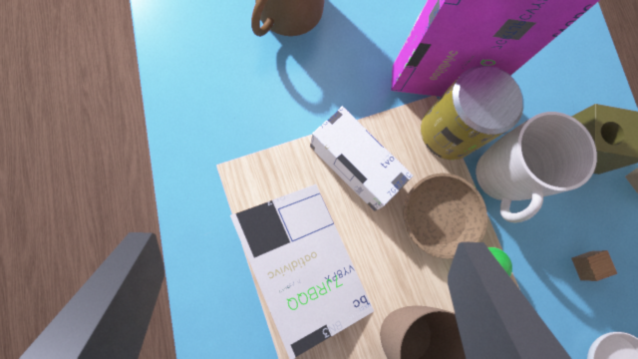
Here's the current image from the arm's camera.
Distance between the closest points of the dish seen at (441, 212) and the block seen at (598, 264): 0.120 meters
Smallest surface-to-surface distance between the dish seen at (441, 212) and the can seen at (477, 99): 0.023 meters
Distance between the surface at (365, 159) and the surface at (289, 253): 0.132 meters
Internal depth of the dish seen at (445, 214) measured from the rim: 0.020 meters
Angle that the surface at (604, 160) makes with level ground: 90°
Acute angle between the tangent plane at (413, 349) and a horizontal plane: 0°
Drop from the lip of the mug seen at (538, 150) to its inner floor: 0.104 meters
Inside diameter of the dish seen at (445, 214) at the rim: 0.091 meters
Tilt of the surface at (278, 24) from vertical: 1°
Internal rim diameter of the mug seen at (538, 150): 0.075 meters
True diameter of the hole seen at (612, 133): 0.028 meters
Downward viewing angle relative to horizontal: 77°
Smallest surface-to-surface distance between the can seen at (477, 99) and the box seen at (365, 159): 0.056 meters
